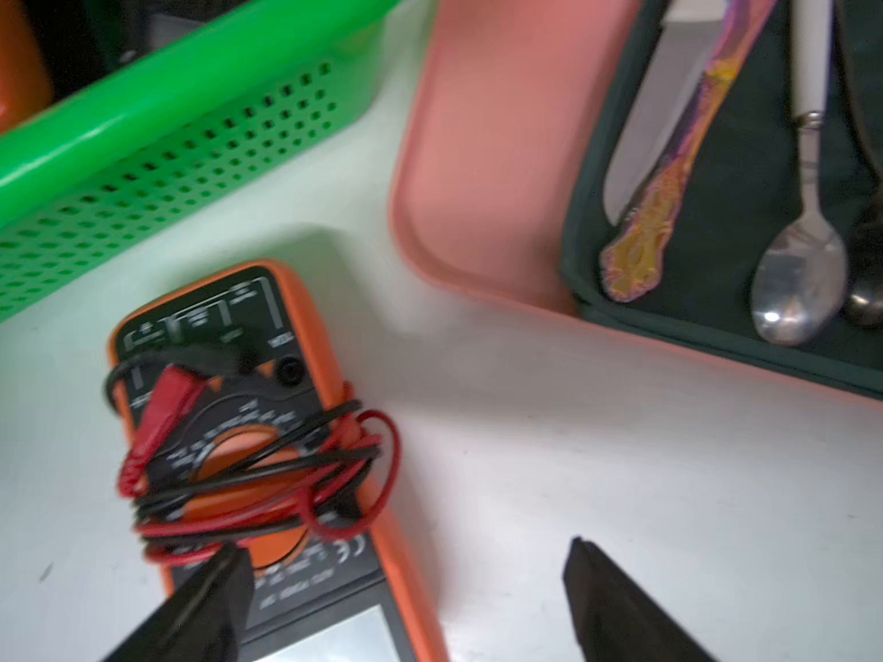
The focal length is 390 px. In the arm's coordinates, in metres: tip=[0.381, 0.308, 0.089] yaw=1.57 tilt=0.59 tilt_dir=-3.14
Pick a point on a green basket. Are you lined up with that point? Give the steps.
Green basket: at (221, 82)
Spot straight below the gripper: (407, 485)
Offset right in the picture ≈ -0.045 m
Offset up in the picture ≈ 0.106 m
Picture right, in the arm's axes = (cos(yaw), sin(yaw)) = (cos(1.57), sin(1.57)) = (0.001, 1.000)
Picture up, in the arm's axes = (-sin(yaw), cos(yaw)) = (-1.000, 0.001)
Move = offset right × picture right + offset up × picture up = -0.045 × (0.001, 1.000) + 0.106 × (-1.000, 0.001) = (-0.106, -0.045) m
Goal = tip + move = (0.381, 0.308) + (-0.106, -0.045) = (0.275, 0.263) m
Distance to move = √((-0.106)² + (-0.045)²) = 0.115 m
Lined up (within 0.02 m)? 0.115 ≥ 0.02, so no
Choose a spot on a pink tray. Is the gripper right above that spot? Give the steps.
Pink tray: at (520, 58)
Spot straight below the gripper: (407, 485)
Offset right in the picture ≈ 0.053 m
Offset up in the picture ≈ 0.189 m
Picture right, in the arm's axes = (cos(yaw), sin(yaw)) = (cos(1.57), sin(1.57)) = (0.001, 1.000)
Picture up, in the arm's axes = (-sin(yaw), cos(yaw)) = (-1.000, 0.001)
Move = offset right × picture right + offset up × picture up = 0.053 × (0.001, 1.000) + 0.189 × (-1.000, 0.001) = (-0.189, 0.053) m
Goal = tip + move = (0.381, 0.308) + (-0.189, 0.053) = (0.192, 0.361) m
Distance to move = √((-0.189)² + 0.053²) = 0.196 m
Lined up (within 0.02 m)? 0.196 ≥ 0.02, so no
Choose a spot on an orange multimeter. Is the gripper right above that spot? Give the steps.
Orange multimeter: at (221, 355)
Spot straight below the gripper: (407, 485)
Offset right in the picture ≈ -0.063 m
Offset up in the picture ≈ 0.050 m
Picture right, in the arm's axes = (cos(yaw), sin(yaw)) = (cos(1.57), sin(1.57)) = (0.001, 1.000)
Picture up, in the arm's axes = (-sin(yaw), cos(yaw)) = (-1.000, 0.001)
Move = offset right × picture right + offset up × picture up = -0.063 × (0.001, 1.000) + 0.050 × (-1.000, 0.001) = (-0.050, -0.063) m
Goal = tip + move = (0.381, 0.308) + (-0.050, -0.063) = (0.331, 0.245) m
Distance to move = √((-0.050)² + (-0.063)²) = 0.080 m
Lined up (within 0.02 m)? 0.080 ≥ 0.02, so no
